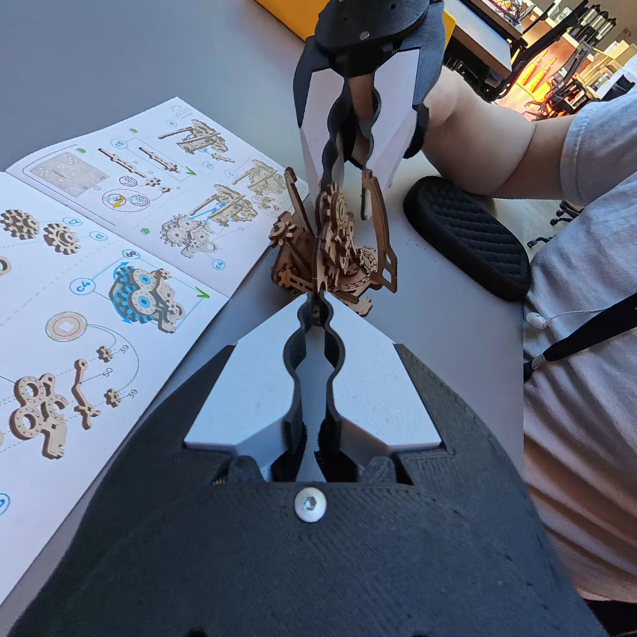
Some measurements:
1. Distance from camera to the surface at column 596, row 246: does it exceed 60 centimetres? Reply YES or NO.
NO
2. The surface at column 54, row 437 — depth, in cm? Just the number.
11.2
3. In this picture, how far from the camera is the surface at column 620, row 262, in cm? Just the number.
24.4
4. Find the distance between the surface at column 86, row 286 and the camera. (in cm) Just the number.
13.9
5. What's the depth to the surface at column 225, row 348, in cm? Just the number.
9.5
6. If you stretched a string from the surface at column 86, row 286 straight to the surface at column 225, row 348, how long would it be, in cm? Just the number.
10.2
